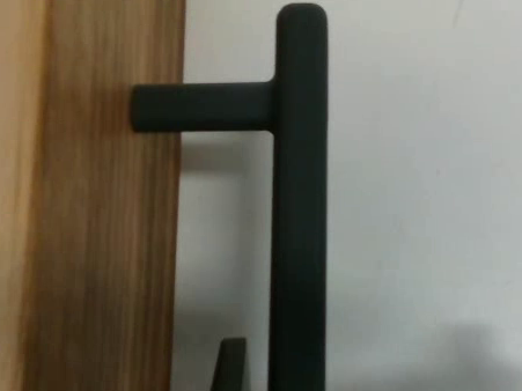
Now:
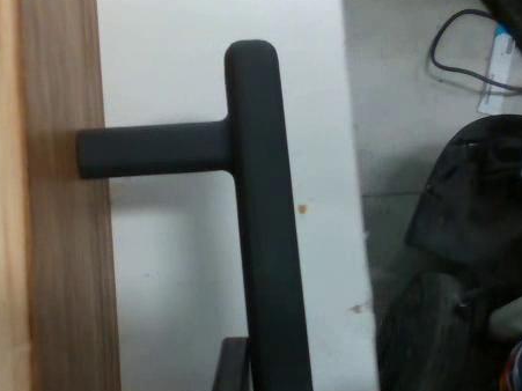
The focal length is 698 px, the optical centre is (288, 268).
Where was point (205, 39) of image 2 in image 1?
out of view
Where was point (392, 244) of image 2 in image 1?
out of view
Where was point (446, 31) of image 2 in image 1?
out of view
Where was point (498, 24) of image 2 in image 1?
out of view
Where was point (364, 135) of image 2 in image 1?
out of view
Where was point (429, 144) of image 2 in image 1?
out of view
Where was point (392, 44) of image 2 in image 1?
out of view
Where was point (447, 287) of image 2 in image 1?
out of view
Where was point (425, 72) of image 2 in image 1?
out of view
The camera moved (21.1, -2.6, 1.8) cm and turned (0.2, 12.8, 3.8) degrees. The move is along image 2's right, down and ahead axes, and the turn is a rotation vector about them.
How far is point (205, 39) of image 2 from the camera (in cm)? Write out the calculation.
Match in image 1: out of view, so can't triangulate
Depth ~ 25.7 cm
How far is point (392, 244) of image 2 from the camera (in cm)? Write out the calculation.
Match in image 1: out of view, so can't triangulate
Depth ~ 75.3 cm
